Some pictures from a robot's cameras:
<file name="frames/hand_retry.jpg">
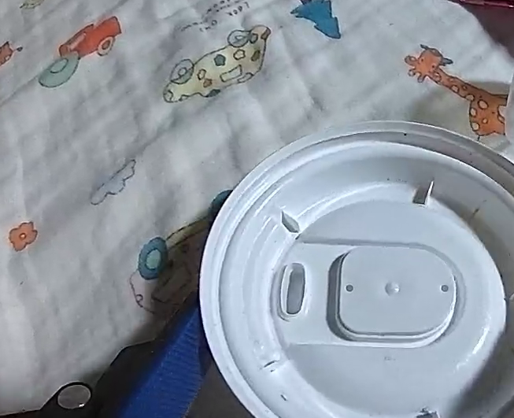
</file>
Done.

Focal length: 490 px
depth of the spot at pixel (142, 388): 8.9 cm.
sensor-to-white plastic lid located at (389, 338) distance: 11.3 cm.
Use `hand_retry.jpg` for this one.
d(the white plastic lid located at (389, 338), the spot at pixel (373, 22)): 13.1 cm.
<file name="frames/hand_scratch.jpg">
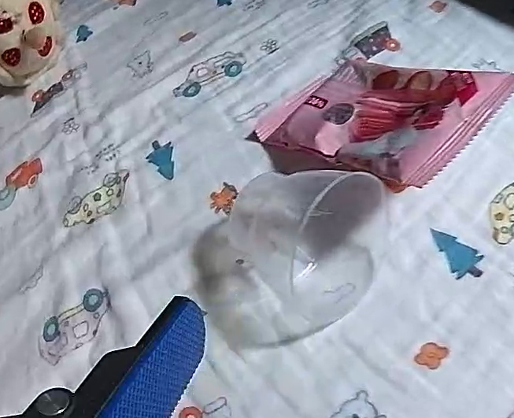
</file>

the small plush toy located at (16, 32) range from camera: 32.7 cm.
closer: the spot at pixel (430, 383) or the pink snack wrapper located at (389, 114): The spot at pixel (430, 383).
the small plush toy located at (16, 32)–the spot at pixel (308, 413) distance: 33.0 cm.
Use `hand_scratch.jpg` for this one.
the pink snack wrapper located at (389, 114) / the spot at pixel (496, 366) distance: 12.8 cm.
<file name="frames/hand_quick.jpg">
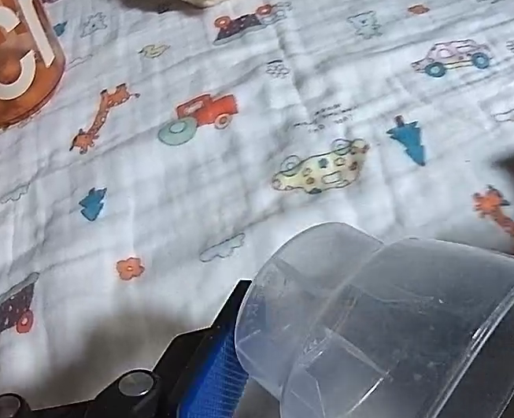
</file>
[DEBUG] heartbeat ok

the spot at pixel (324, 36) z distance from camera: 28.8 cm.
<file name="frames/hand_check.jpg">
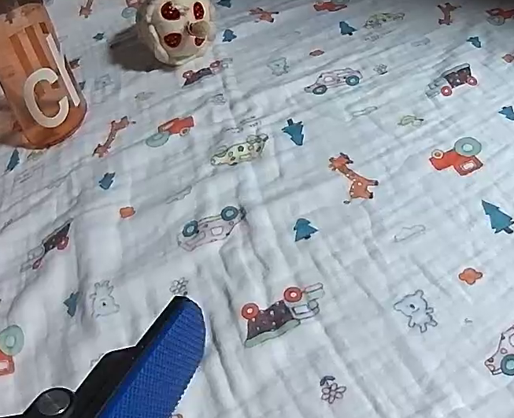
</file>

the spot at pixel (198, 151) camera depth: 40.2 cm.
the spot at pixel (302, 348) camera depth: 27.3 cm.
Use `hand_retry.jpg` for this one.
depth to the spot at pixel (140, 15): 21.5 cm.
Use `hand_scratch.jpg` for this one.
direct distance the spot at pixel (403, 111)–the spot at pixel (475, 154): 5.6 cm.
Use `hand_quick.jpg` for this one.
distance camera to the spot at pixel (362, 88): 25.9 cm.
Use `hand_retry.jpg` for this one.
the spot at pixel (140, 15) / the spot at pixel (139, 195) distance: 9.8 cm.
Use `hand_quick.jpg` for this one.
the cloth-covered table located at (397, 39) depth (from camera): 27.9 cm.
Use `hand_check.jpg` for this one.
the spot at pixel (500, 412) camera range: 21.7 cm.
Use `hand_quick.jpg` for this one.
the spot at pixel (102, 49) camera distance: 31.3 cm.
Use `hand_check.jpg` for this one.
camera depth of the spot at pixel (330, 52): 46.2 cm.
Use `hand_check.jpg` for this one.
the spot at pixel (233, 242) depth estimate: 33.3 cm.
